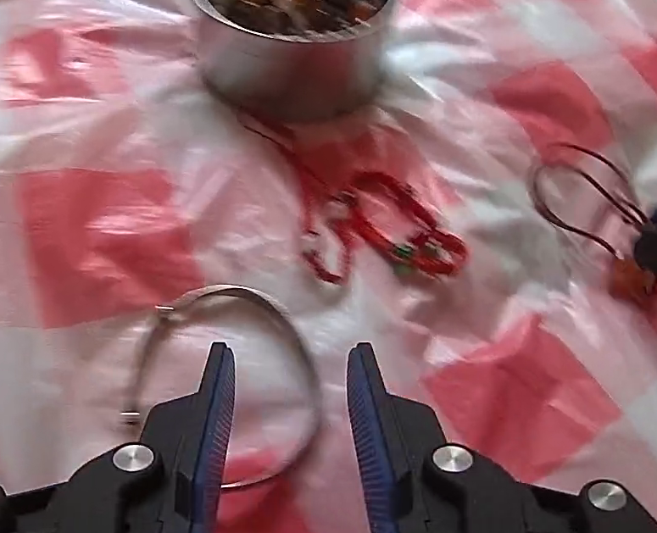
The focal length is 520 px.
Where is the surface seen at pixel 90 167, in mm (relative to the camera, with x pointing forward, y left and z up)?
(171, 85, 35)

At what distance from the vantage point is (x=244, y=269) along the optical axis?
6.88 inches

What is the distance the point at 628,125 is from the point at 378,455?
25.3 centimetres

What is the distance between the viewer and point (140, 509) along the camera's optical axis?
0.07 meters

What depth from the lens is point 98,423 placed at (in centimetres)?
13.8

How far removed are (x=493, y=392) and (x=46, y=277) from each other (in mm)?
153

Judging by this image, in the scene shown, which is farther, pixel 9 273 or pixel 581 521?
pixel 9 273

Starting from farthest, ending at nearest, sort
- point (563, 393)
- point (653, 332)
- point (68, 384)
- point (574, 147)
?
point (574, 147) > point (653, 332) > point (563, 393) > point (68, 384)

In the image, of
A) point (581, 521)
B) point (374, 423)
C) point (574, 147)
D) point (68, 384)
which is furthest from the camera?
point (574, 147)

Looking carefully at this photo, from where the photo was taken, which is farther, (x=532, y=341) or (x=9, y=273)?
(x=532, y=341)

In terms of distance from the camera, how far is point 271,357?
0.532ft

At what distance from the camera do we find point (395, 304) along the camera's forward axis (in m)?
0.18

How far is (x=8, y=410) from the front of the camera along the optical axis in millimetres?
128

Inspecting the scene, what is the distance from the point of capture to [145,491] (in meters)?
0.07

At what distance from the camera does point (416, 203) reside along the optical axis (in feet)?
0.68

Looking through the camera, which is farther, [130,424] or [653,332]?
[653,332]

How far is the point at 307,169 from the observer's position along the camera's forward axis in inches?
8.35

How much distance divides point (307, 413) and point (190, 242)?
6.9cm

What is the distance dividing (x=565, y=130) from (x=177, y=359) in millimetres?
209

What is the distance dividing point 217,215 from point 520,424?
130mm

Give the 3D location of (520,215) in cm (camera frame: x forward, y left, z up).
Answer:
(21.1, -8.2, 2.0)

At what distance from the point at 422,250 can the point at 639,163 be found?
149 millimetres

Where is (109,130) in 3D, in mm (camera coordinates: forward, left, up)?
(186, 85, 52)
